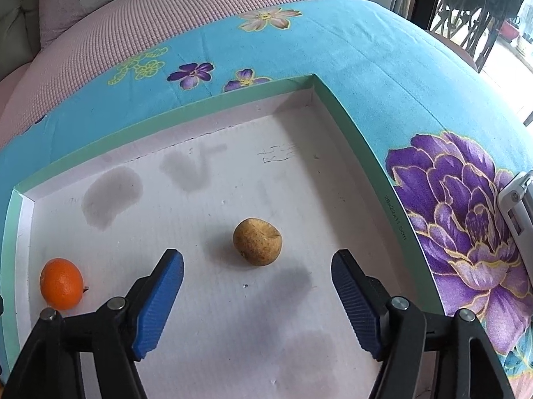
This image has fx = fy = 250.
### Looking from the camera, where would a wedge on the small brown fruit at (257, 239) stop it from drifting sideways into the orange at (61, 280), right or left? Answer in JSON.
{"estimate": "left"}

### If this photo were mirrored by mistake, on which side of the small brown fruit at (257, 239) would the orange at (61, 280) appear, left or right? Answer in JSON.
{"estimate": "right"}

